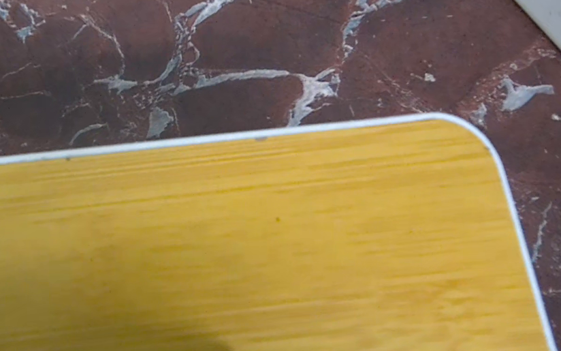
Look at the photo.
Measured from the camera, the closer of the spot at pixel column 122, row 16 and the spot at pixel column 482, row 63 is the spot at pixel column 122, row 16.
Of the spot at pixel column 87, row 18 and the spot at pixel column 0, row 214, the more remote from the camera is the spot at pixel column 87, row 18.
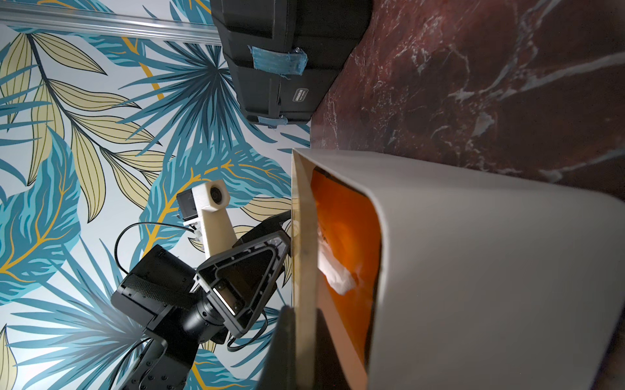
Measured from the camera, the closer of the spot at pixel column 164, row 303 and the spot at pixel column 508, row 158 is the spot at pixel column 508, row 158.
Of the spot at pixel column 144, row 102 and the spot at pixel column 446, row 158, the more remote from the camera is the spot at pixel column 144, row 102.
